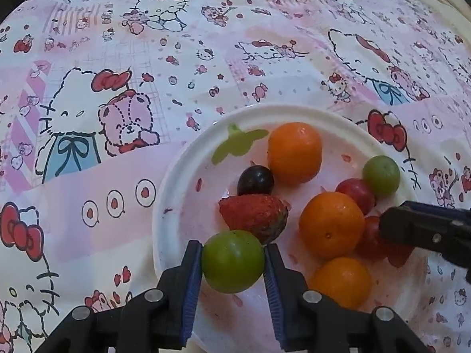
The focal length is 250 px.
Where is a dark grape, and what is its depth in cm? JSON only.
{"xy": [256, 180], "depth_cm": 16.3}
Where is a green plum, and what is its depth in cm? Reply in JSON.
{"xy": [232, 262], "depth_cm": 10.6}
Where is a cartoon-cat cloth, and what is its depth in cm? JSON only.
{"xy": [70, 99], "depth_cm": 18.3}
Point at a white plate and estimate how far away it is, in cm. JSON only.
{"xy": [166, 187], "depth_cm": 14.6}
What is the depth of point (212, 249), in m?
0.110
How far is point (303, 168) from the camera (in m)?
0.159
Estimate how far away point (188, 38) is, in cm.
23.5
